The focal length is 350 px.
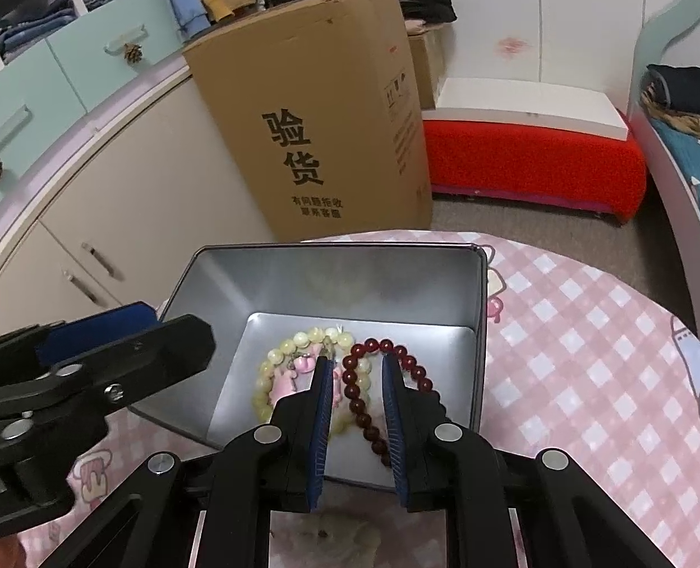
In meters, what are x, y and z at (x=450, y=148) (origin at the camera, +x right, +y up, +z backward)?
(0.321, 0.433, -1.017)

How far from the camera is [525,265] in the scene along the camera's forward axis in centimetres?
19.4

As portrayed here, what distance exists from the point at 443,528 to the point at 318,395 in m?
0.097

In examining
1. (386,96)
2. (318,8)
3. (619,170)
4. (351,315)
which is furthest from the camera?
(619,170)

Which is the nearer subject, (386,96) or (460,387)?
(460,387)

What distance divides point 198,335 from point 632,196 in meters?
1.283

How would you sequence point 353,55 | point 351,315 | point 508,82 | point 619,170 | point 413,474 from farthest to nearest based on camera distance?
point 508,82 > point 619,170 > point 353,55 > point 351,315 > point 413,474

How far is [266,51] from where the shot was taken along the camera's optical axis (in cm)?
56.8

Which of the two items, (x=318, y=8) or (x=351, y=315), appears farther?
(x=318, y=8)

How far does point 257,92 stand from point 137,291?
20.77 inches

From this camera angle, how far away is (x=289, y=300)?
0.196 m

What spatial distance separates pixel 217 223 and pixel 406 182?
524 millimetres

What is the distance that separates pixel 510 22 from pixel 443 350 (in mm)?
1278

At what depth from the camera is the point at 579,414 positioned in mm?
135

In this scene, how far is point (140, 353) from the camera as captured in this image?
0.269ft

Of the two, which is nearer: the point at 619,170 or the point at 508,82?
the point at 619,170

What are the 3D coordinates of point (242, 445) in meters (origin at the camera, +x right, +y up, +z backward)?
(-0.025, -0.038, -0.072)

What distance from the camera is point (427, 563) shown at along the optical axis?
114mm

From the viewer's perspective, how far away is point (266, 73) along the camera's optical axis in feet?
2.033

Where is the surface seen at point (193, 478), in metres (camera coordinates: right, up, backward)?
(-0.037, -0.046, -0.066)

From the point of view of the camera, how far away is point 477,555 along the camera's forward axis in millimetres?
41

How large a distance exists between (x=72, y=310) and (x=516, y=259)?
0.747m

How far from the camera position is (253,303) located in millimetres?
210
